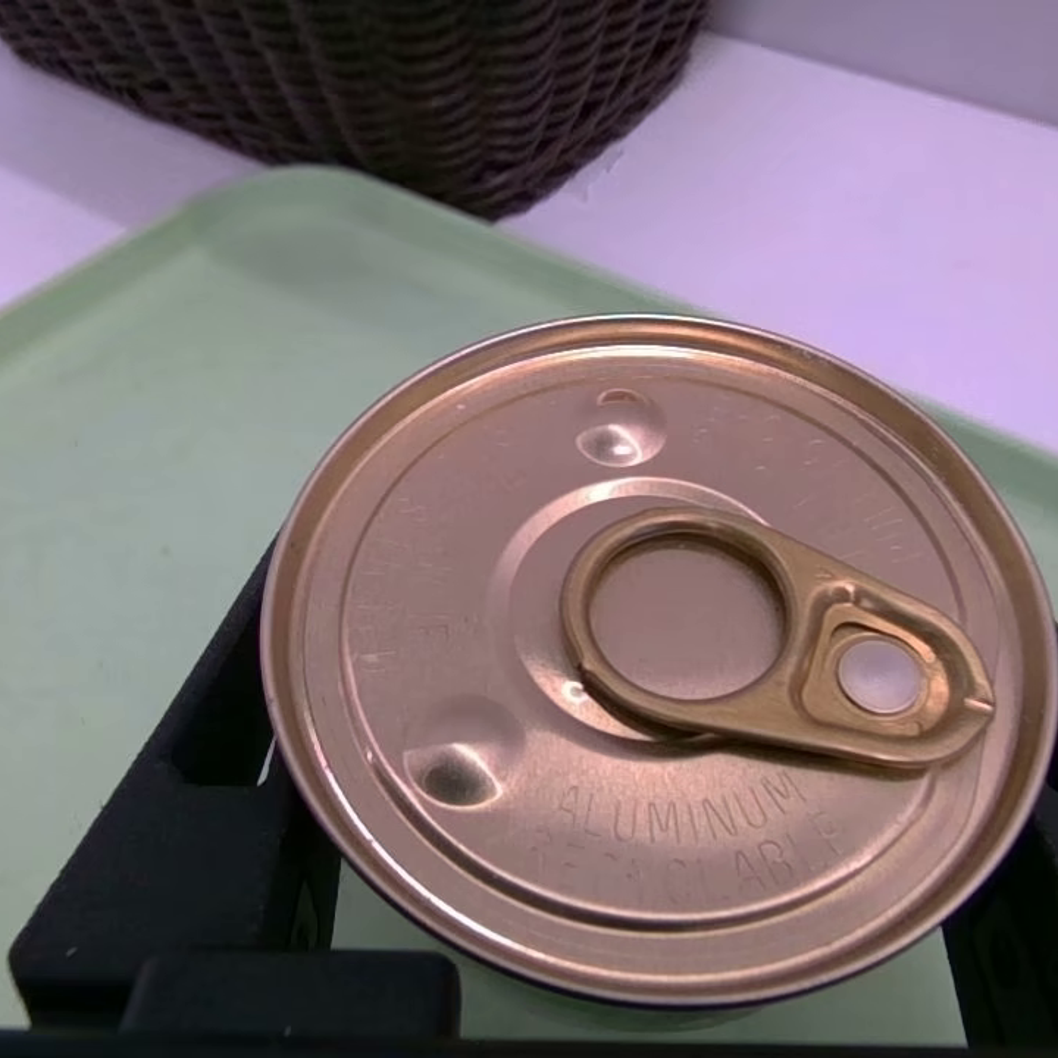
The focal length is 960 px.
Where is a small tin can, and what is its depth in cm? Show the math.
Pixel: (660, 637)
Edges: (262, 661), (1055, 661)
Apparent size = 1055 - 262 = 793 px
Physical size ≈ 6.8 cm
Distance = focal length · physical size / apparent size = 960 · 6.8 / 793 = 8.2 cm
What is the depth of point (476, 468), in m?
0.09
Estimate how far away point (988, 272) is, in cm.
26.2
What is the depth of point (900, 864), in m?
0.07
